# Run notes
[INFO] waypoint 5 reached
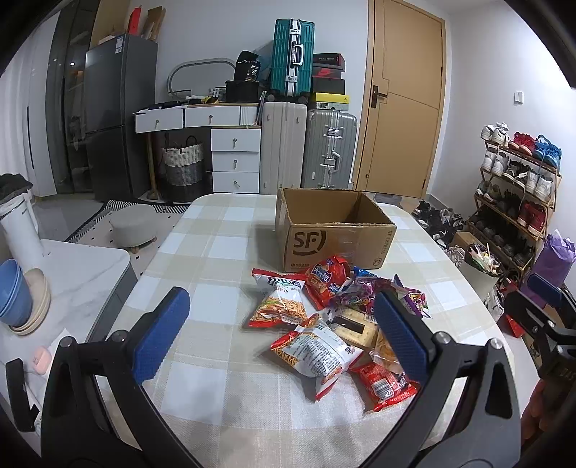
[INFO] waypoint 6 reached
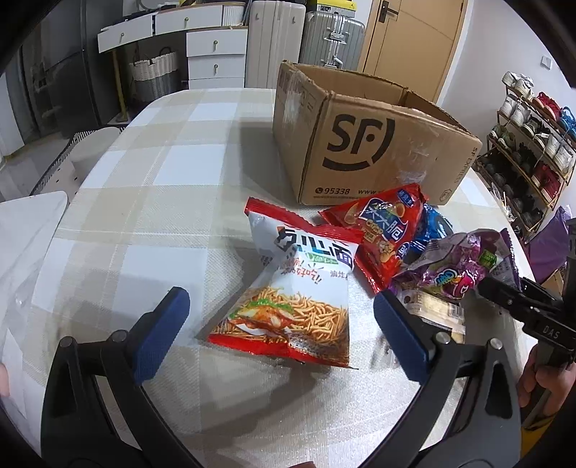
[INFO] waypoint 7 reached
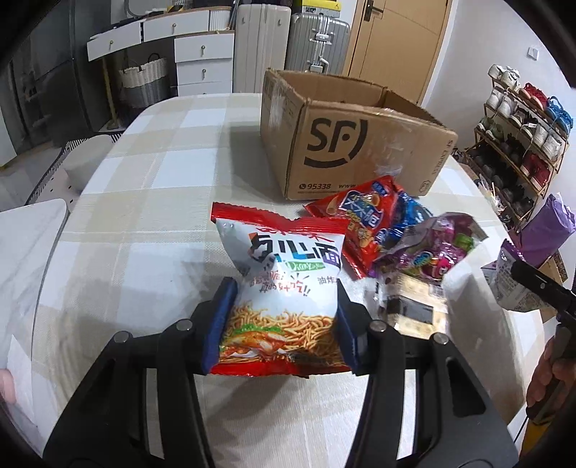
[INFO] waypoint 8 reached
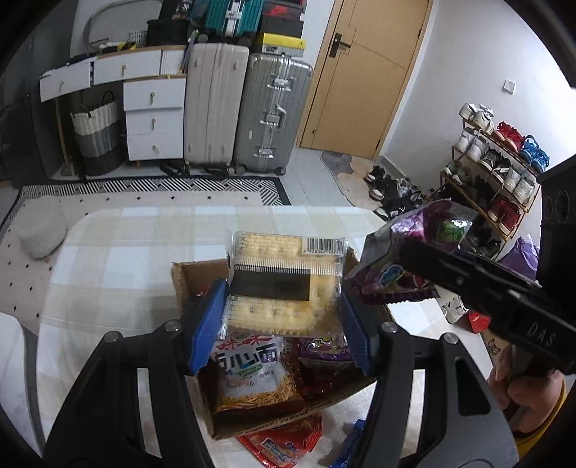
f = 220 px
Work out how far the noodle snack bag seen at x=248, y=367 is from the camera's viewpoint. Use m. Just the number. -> 0.14
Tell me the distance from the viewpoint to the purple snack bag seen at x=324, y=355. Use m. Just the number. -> 0.18
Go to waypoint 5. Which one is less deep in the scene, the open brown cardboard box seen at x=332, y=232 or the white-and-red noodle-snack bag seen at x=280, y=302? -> white-and-red noodle-snack bag
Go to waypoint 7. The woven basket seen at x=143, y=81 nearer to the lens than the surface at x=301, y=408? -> No
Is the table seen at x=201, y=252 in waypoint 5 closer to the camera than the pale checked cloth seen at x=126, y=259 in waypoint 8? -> No
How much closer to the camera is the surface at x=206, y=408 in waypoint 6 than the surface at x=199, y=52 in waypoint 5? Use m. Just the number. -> 1.27
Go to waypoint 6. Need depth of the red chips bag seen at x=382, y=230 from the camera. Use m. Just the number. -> 0.16
